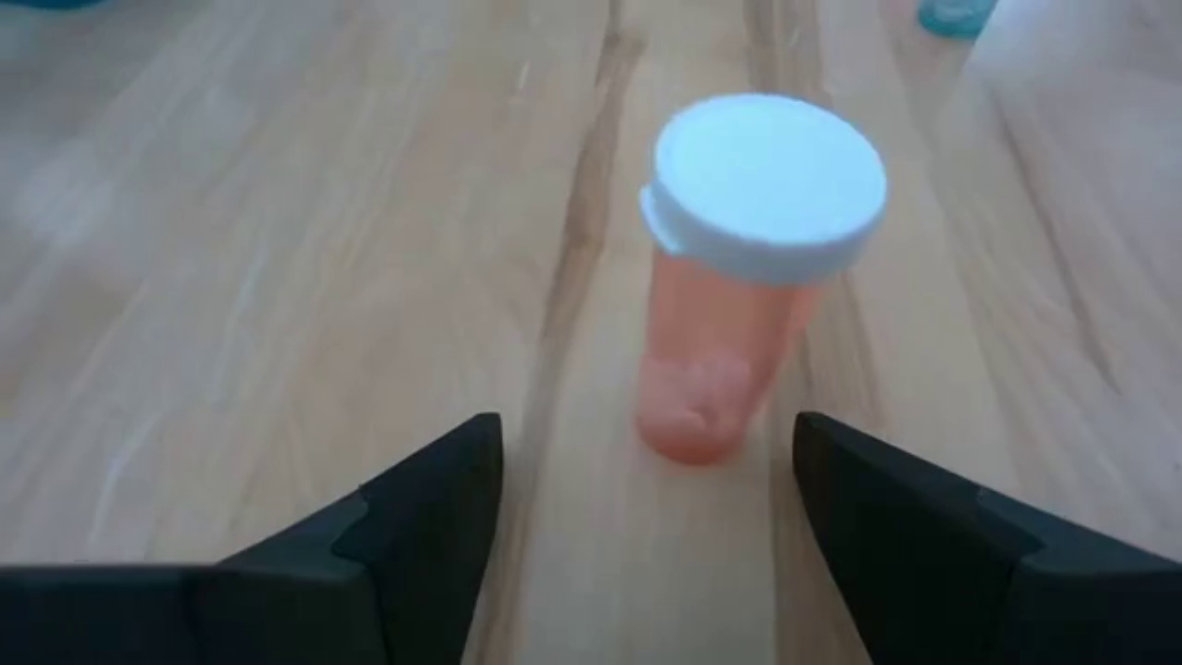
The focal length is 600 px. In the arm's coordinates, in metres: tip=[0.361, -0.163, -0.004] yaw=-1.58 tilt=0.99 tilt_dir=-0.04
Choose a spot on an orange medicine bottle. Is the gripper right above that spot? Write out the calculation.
Orange medicine bottle: at (741, 278)
Spot straight below the gripper: (651, 442)
Offset right in the picture: about 0.003 m
Offset up in the picture: about -0.004 m
Picture right, in the arm's axes = (cos(yaw), sin(yaw)) = (cos(-1.58), sin(-1.58)) = (-0.009, -1.000)
Picture up, in the arm's axes = (-sin(yaw), cos(yaw)) = (1.000, -0.009)
Move = offset right * picture right + offset up * picture up = 0.003 * (-0.009, -1.000) + (-0.004) * (1.000, -0.009) = (-0.004, -0.003) m
Target = tip + move = (0.361, -0.163) + (-0.004, -0.003) = (0.357, -0.166) m
Distance to move = sqrt((-0.004)^2 + (-0.003)^2) = 0.005 m
Lined up (within 0.02 m)? 0.005 < 0.02, so yes
